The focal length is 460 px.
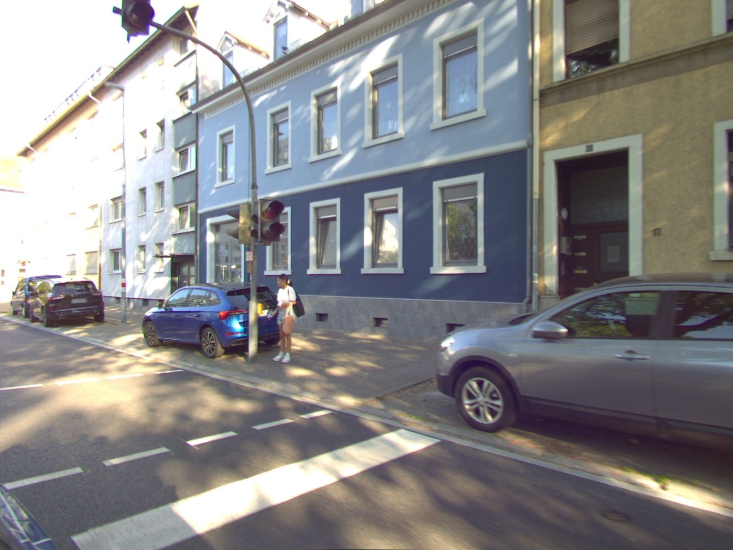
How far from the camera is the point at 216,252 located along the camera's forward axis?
714 inches

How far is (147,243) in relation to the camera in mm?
21814

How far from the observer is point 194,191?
18509 millimetres

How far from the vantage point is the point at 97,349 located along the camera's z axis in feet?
36.9

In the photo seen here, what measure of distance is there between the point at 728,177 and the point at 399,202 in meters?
6.48

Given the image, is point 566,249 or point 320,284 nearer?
point 566,249

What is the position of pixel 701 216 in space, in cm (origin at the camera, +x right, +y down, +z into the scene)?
(532, -91, 726)

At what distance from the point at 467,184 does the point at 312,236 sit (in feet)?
17.4

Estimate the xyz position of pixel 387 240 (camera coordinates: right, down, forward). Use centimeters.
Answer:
(56, -92, 1254)

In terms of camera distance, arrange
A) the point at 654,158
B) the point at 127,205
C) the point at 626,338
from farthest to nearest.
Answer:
the point at 127,205, the point at 654,158, the point at 626,338

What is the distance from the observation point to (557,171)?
8.96 metres

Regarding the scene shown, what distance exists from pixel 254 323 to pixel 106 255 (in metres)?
21.4

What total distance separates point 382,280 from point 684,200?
6574mm

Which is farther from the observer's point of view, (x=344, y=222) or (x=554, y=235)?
(x=344, y=222)

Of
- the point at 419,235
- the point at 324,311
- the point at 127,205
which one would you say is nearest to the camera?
the point at 419,235

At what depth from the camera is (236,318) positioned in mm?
9050

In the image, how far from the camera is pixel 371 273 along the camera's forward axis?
11958 millimetres

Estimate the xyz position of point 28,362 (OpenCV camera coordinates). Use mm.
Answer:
(-6647, 1676, 8997)

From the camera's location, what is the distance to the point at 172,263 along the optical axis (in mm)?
20090

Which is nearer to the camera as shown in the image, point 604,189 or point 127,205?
point 604,189

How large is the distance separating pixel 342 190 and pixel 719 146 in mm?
8407

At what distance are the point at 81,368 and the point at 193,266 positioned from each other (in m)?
11.0

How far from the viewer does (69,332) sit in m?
14.9
